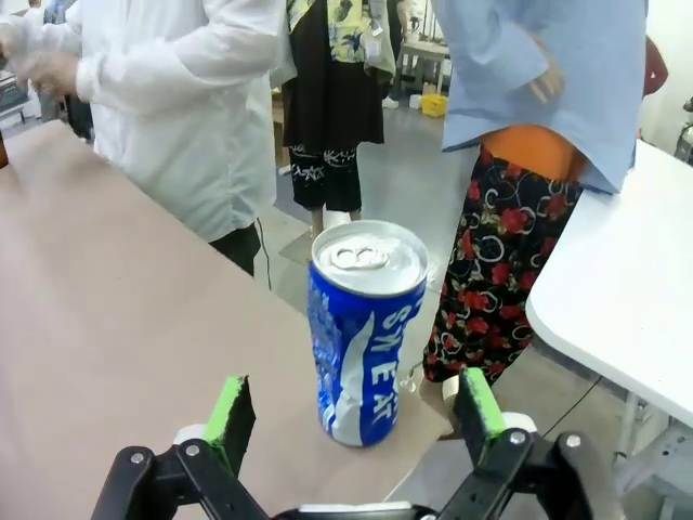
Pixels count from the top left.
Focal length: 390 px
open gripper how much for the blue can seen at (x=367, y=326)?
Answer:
Looks like 5 centimetres.
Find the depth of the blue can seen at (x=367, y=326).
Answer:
16 centimetres from the camera.
